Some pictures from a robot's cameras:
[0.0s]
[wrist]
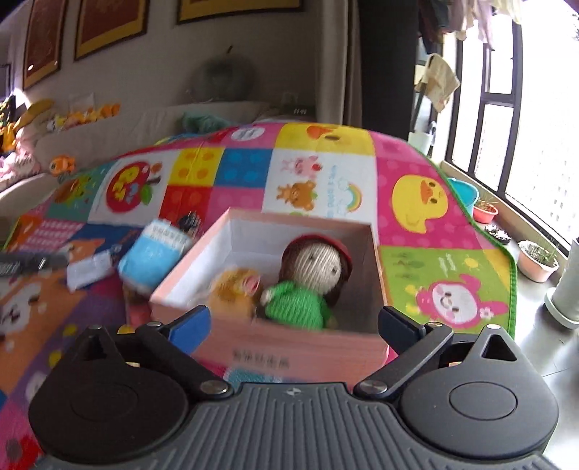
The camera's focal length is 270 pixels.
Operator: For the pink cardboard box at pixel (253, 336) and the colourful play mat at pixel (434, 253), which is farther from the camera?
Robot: colourful play mat
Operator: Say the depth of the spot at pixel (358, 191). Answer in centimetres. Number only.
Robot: 46.7
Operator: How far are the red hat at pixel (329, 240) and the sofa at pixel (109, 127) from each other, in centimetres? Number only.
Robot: 148.5
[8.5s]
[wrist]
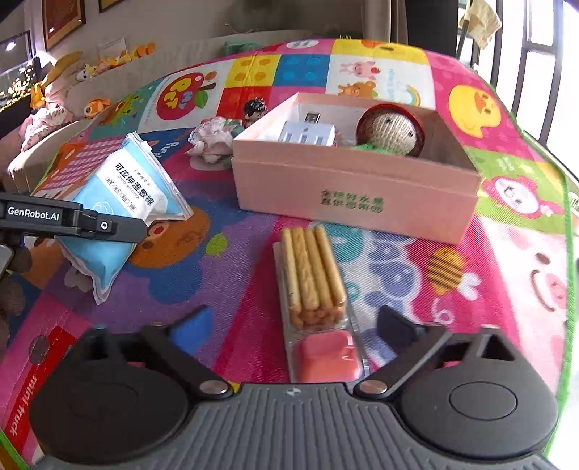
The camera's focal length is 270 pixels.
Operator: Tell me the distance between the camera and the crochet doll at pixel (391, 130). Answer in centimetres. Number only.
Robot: 24.0
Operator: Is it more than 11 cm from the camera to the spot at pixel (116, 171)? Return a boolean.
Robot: true
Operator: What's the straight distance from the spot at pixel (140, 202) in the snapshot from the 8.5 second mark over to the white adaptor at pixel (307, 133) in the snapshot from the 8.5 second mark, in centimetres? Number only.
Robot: 15.8
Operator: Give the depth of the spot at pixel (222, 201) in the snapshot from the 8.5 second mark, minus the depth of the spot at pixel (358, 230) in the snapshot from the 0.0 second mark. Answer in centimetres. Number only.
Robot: -9.0
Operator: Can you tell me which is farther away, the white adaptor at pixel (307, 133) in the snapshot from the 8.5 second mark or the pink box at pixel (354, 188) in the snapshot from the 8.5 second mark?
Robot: white adaptor
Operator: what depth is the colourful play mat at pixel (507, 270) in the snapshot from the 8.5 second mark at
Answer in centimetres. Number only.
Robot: 17.9
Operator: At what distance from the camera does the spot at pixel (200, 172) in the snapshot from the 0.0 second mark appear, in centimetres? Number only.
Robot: 49.1
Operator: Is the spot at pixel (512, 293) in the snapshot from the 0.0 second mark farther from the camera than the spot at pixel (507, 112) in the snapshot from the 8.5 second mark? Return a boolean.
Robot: false
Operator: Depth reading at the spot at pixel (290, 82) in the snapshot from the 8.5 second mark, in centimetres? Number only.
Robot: 43.5
